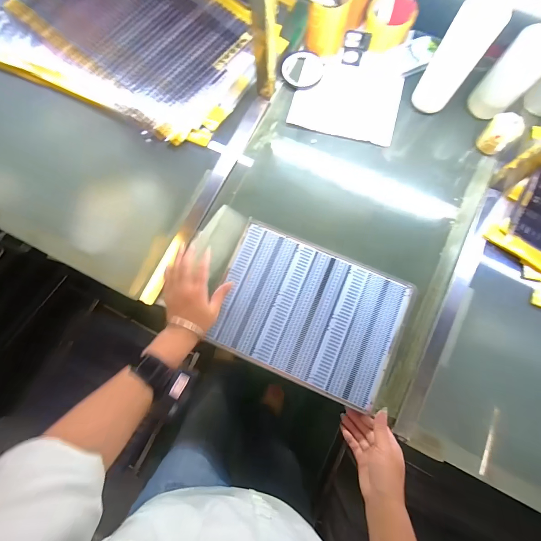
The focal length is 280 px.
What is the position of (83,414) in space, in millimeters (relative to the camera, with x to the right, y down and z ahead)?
(-233, 178, 352)

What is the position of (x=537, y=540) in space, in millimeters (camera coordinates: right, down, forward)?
(826, 837, 877)

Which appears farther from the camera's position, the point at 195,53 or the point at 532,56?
the point at 195,53

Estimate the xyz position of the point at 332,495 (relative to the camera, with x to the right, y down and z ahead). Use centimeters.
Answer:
(19.6, 71.5, 89.9)

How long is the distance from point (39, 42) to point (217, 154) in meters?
0.478

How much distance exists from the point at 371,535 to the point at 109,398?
39.2cm

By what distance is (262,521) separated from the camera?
29.4cm

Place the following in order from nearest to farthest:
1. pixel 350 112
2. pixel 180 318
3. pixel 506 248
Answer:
pixel 180 318 < pixel 506 248 < pixel 350 112

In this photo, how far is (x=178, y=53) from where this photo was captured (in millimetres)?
610

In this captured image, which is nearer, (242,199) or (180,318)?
(180,318)

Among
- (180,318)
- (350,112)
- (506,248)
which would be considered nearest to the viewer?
(180,318)

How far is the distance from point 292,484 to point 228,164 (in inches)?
30.62

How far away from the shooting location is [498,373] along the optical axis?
1103 mm

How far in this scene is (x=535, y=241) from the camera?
1.712 ft

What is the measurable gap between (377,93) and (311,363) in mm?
568

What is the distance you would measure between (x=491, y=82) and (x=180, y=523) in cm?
78.5

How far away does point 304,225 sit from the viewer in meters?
0.578

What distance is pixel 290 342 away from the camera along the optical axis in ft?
1.667

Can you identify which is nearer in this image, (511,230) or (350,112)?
(511,230)

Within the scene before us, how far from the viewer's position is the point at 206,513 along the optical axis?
0.272 m

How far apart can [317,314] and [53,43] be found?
811mm

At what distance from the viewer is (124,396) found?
379mm

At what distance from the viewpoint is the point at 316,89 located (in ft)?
1.983
